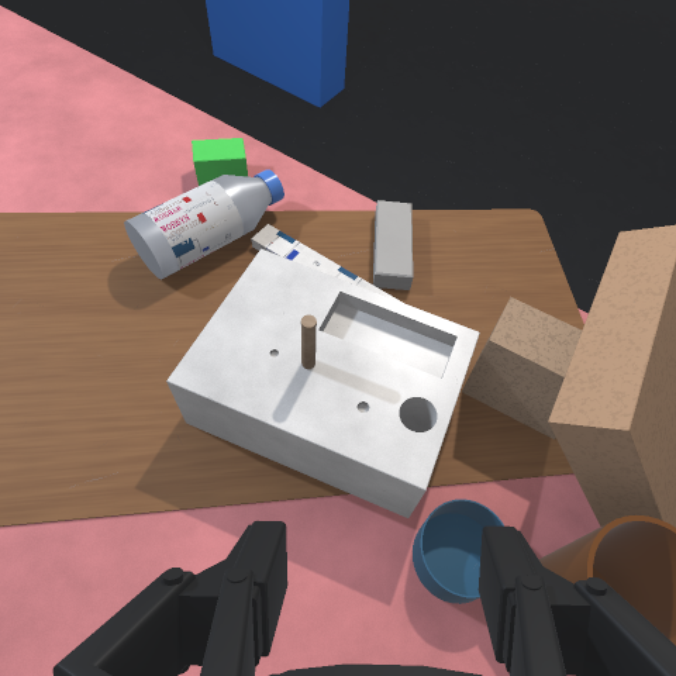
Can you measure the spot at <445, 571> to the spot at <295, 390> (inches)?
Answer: 6.2
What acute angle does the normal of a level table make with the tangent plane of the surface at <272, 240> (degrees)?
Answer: 89
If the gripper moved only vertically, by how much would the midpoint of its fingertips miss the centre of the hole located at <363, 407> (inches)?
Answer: 4.7
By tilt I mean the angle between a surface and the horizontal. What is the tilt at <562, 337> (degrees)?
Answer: 0
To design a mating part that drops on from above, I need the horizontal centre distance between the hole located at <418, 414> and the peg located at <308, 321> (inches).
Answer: 3.2
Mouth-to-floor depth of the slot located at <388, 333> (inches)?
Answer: 0.6
